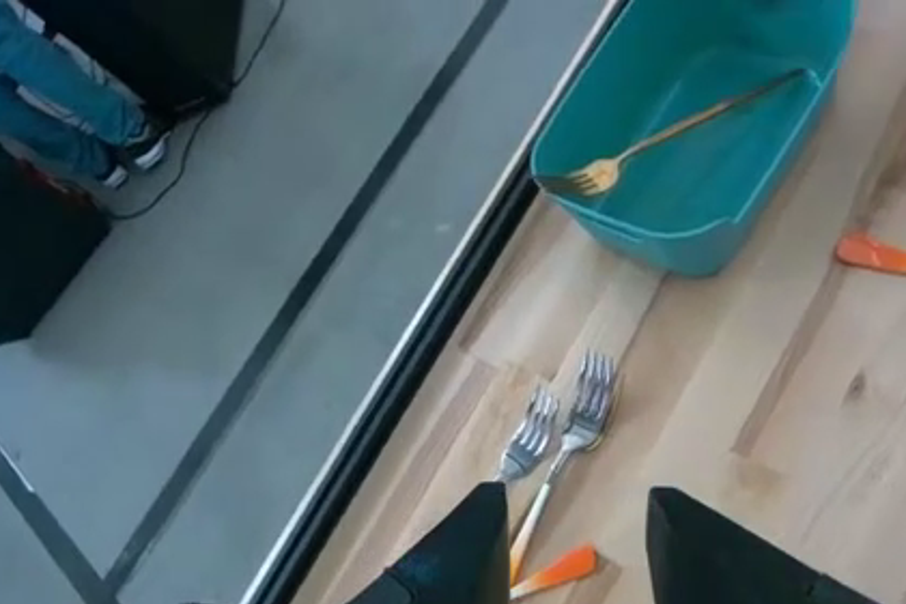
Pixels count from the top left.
Relative to the end effector, the black rail falls on the left.
Relative to the end effector, the gold fork falls on the right.
By my estimate, the black rail is 54 centimetres from the camera.
